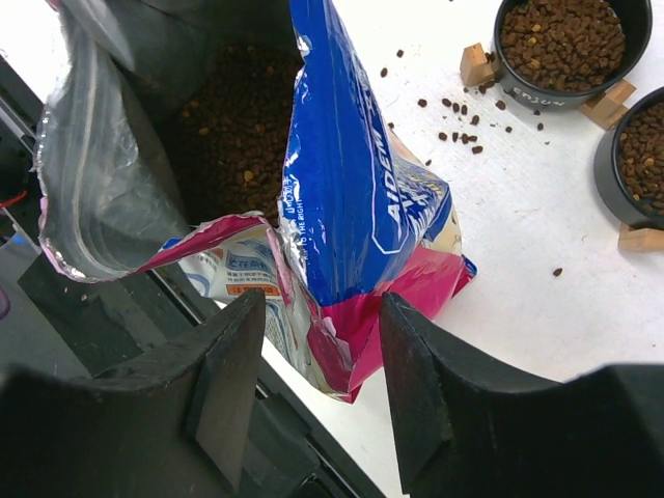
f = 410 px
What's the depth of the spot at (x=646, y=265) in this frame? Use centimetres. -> 37.0cm
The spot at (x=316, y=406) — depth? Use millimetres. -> 422mm
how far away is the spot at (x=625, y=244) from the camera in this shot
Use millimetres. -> 364mm
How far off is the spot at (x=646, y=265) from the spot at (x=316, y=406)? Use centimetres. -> 34.2cm
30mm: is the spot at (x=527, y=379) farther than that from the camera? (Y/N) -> Y
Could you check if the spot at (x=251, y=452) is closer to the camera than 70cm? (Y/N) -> Y
